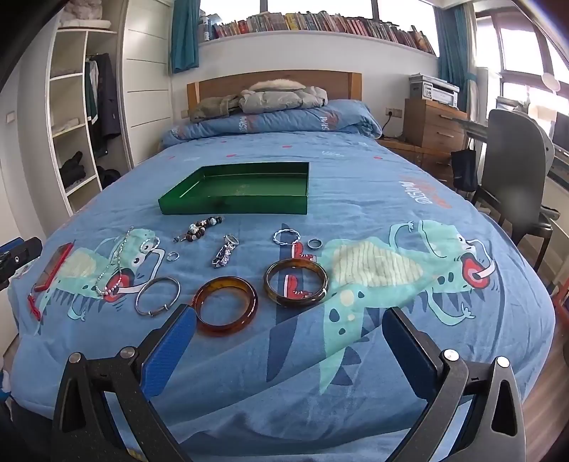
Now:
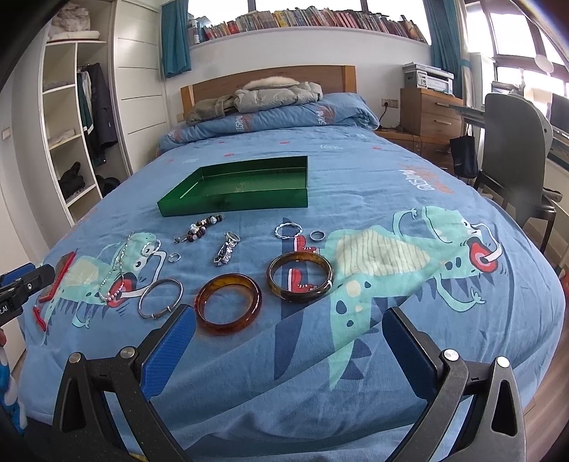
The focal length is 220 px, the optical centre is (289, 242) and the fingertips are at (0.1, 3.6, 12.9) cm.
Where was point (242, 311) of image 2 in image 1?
[238, 314]
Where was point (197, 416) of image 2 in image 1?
[189, 413]
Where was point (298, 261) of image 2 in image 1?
[295, 268]
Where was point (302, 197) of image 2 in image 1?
[301, 203]
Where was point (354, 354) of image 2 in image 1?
[345, 361]
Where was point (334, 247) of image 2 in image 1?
[330, 256]
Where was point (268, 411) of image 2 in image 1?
[259, 412]
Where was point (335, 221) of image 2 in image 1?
[333, 230]
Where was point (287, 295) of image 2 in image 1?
[282, 301]
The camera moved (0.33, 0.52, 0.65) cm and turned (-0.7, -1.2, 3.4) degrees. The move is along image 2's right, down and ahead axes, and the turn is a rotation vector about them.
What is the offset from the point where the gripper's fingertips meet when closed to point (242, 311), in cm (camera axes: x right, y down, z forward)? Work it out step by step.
In image 1: (238, 314)
Lens distortion: small
Without the rotation = (238, 314) rotated by (0.7, 1.2, -3.4) degrees = (247, 313)
Parallax in x = 247 − 242 = 5 px, too small to triangulate
Depth ≈ 21.6 cm
Right of the camera ≈ -4.9 cm
Down from the camera ≈ 7.2 cm
From the fingertips = (right, down, depth) − fingertips = (-4.9, 7.2, 21.6) − (0.1, 3.6, 12.9) = (-5.0, 3.6, 8.7) cm
Between the fingers? no
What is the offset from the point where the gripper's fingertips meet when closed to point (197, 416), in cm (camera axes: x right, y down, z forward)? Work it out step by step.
In image 1: (189, 413)
Lens distortion: too large to triangulate
Depth ≈ 13.6 cm
Right of the camera ≈ -8.2 cm
Down from the camera ≈ 15.5 cm
From the fingertips = (right, down, depth) − fingertips = (-8.2, 15.5, 13.6) − (0.1, 3.6, 12.9) = (-8.3, 11.9, 0.7) cm
Between the fingers? no
